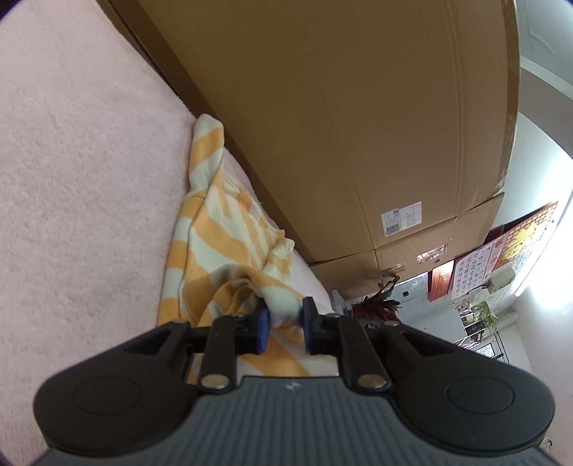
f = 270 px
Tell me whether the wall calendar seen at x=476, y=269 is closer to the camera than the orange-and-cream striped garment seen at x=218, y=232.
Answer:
No
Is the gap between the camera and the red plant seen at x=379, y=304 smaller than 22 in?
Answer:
No
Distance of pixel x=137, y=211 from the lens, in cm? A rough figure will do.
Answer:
17 cm
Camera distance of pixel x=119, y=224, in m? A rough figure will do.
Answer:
0.15 m
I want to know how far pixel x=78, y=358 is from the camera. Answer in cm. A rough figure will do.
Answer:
9 cm
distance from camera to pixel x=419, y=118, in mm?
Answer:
348 mm
